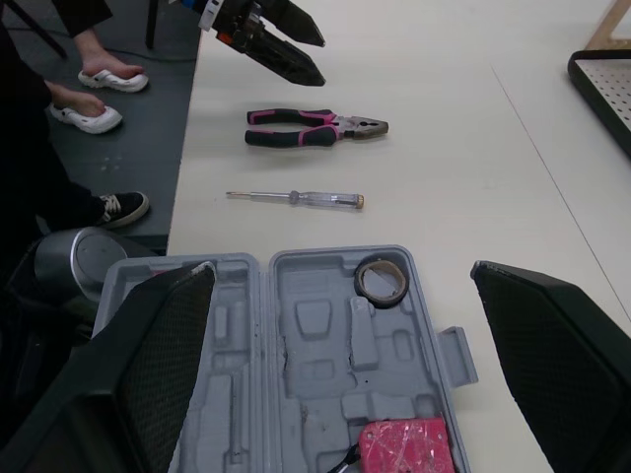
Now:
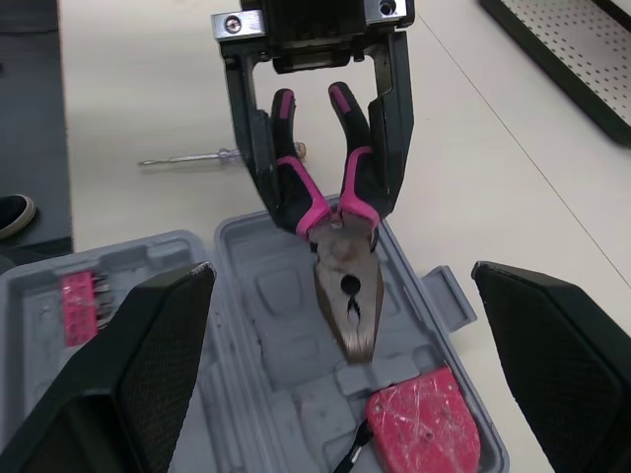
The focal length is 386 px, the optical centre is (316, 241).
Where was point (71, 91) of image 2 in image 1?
[191, 128]
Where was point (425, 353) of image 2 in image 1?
[428, 402]
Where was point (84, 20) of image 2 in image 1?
[212, 72]
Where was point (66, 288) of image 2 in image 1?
hidden
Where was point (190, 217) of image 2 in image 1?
[256, 243]
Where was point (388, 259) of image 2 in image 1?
[413, 311]
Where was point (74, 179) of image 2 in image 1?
[178, 198]
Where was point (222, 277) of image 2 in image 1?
[267, 296]
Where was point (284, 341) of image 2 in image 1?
[306, 360]
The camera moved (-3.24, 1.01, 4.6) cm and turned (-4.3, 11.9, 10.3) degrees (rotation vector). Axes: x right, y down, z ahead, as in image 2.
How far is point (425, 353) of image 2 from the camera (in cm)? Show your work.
In image 1: (428, 402)
Lens distortion: small
Without the rotation = (428, 402) rotated by (4.3, -11.9, -10.3) degrees = (366, 349)
Shift in x = 366 - 425 = -59 px
Pixels from centre = 366 - 316 = 50 px
Depth = (focal length × move right - pixels from centre × move ahead) / shift = (386 × (-3.24) - 50 × 4.6) / (-59) = (-1250.64 - 230) / (-59) = -1480.64 / (-59) = 25.1 cm
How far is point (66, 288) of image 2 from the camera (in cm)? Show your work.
In image 1: hidden, so can't triangulate
Estimated depth ≈ 22.4 cm
